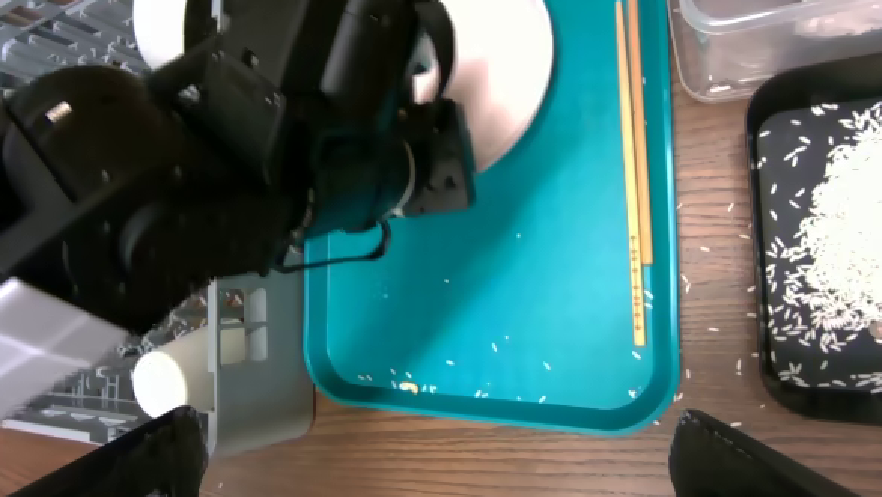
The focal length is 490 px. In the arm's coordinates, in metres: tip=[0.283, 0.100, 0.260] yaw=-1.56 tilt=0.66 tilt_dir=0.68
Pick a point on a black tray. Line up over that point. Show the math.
Black tray: at (876, 76)
Going straight down, the gripper lands at: (606, 331)
Gap right in the image ≈ 0.145 m
Gap up in the image ≈ 0.144 m
Image right, in the arm's axes = (cos(yaw), sin(yaw)) = (cos(-1.56), sin(-1.56)) = (0.011, -1.000)
Image up, in the arm's axes = (-sin(yaw), cos(yaw)) = (1.000, 0.011)
Move = gap right * image right + gap up * image up = 0.145 * (0.011, -1.000) + 0.144 * (1.000, 0.011) = (0.146, -0.143) m
Target = tip + move = (0.283, 0.100) + (0.146, -0.143) = (0.429, -0.043) m
Length of the move = sqrt(0.146^2 + (-0.143)^2) = 0.204 m
Lined up before moving (within 0.02 m)? 0.204 >= 0.02, so no
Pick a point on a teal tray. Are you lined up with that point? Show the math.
Teal tray: at (491, 300)
Going straight down, the gripper lands at: (606, 331)
Gap right in the image ≈ -0.084 m
Gap up in the image ≈ 0.020 m
Image right, in the arm's axes = (cos(yaw), sin(yaw)) = (cos(-1.56), sin(-1.56)) = (0.011, -1.000)
Image up, in the arm's axes = (-sin(yaw), cos(yaw)) = (1.000, 0.011)
Move = gap right * image right + gap up * image up = -0.084 * (0.011, -1.000) + 0.020 * (1.000, 0.011) = (0.019, 0.084) m
Target = tip + move = (0.283, 0.100) + (0.019, 0.084) = (0.302, 0.184) m
Length of the move = sqrt(0.019^2 + 0.084^2) = 0.086 m
Lined up (within 0.02 m)? 0.086 >= 0.02, so no
